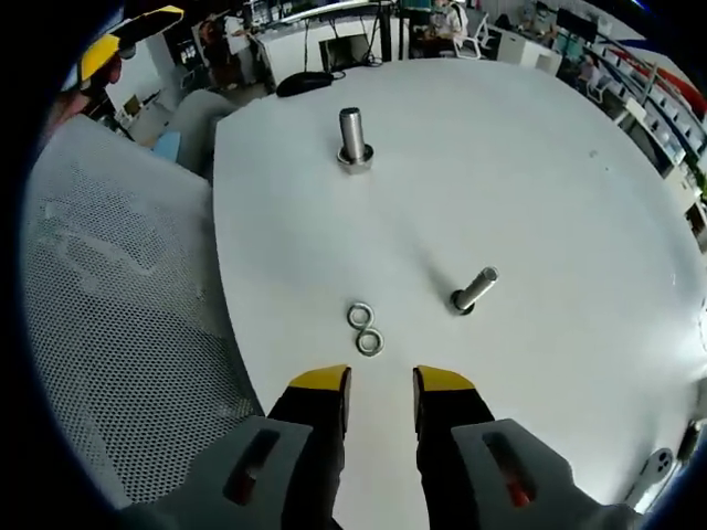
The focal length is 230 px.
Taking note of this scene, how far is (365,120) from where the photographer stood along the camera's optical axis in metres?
0.266

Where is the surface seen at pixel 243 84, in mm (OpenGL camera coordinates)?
(-1991, 2856, -2427)

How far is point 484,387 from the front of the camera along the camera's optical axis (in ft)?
0.440

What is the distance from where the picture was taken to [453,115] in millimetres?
268

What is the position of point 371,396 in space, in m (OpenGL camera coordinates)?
(0.001, -0.088, -0.139)

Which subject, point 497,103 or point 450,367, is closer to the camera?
point 450,367

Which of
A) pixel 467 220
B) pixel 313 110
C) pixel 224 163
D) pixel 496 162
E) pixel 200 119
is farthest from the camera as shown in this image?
pixel 200 119

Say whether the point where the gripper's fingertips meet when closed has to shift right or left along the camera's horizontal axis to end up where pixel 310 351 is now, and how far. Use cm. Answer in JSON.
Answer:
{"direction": "left", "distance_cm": 5.3}

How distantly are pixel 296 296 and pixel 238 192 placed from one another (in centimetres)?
15.5

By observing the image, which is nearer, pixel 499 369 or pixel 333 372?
pixel 333 372

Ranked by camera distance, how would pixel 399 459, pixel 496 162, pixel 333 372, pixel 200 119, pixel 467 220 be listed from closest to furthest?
pixel 333 372 → pixel 399 459 → pixel 467 220 → pixel 496 162 → pixel 200 119

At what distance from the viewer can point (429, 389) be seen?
0.270 ft

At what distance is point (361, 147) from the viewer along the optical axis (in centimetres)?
19.9

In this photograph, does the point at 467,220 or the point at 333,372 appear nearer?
the point at 333,372

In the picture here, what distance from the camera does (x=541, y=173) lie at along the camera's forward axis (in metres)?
0.216

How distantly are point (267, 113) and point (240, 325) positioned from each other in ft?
1.154

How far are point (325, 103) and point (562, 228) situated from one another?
0.370m

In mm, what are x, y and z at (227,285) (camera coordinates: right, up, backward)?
(-128, -18, -181)

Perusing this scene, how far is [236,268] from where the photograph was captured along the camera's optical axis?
0.187m

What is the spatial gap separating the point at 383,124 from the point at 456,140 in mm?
94

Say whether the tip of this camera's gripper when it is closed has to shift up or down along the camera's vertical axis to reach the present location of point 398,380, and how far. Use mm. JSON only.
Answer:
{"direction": "down", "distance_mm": 21}

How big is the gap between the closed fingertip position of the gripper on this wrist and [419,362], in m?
0.031

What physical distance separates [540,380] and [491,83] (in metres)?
0.549

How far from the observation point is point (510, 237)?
0.181 m

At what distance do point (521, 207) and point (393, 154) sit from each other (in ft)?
0.479

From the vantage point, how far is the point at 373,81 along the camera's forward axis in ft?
1.091

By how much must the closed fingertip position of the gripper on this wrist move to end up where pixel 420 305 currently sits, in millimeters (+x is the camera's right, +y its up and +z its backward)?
(25, 27, -36)
